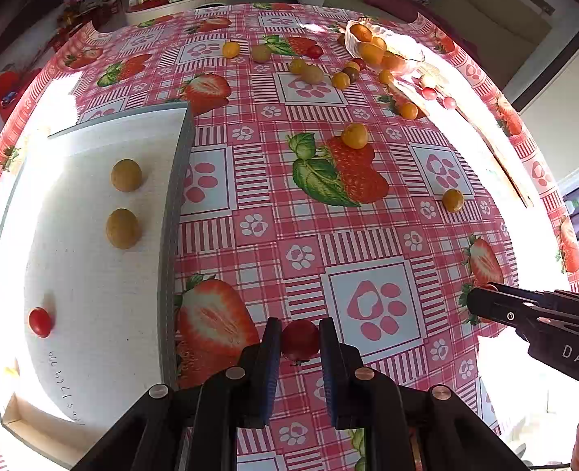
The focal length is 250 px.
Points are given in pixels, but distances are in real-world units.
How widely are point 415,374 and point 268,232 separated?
6.09 inches

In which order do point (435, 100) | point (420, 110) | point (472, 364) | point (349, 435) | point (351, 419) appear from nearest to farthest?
point (351, 419) → point (349, 435) → point (472, 364) → point (420, 110) → point (435, 100)

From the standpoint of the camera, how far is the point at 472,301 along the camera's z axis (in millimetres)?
133

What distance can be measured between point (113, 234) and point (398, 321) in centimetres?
21.1

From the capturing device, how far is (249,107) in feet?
0.743

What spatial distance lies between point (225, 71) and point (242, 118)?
100 mm

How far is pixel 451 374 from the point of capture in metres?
0.152

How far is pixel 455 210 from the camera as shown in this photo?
0.200 m

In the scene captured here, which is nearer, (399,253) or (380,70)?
(399,253)

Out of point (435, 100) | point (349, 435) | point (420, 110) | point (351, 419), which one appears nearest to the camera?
point (351, 419)

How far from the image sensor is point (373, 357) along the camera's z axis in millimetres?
152

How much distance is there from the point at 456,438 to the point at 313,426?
4.82 inches

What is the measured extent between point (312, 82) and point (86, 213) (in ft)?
0.859

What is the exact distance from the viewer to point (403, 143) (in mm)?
235

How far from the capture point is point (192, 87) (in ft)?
0.763

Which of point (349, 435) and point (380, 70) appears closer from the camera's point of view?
point (349, 435)

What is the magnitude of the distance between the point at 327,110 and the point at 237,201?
0.461ft

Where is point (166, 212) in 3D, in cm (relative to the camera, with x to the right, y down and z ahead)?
(-7.3, -1.5, 13.8)

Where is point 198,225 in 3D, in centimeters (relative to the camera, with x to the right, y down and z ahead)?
(-6.6, -0.8, 17.4)

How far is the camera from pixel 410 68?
0.855 ft

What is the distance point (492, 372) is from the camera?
0.153 meters

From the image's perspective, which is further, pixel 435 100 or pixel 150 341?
pixel 435 100

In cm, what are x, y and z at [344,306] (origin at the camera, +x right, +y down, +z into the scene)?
(3.8, 4.9, 16.5)
